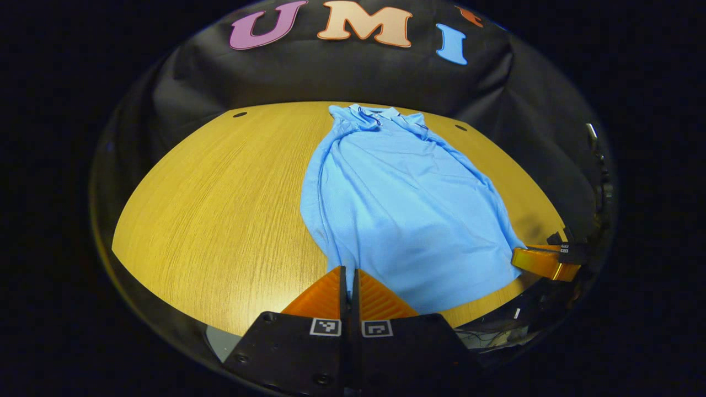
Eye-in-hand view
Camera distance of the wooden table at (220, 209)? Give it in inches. about 7.0 inches
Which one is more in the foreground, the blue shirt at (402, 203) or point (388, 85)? the blue shirt at (402, 203)
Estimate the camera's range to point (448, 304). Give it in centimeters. about 12.2 centimeters
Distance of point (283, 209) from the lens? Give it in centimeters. about 19.1 centimeters
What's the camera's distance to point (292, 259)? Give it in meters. about 0.149 meters
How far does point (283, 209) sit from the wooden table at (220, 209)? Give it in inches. about 3.5 inches
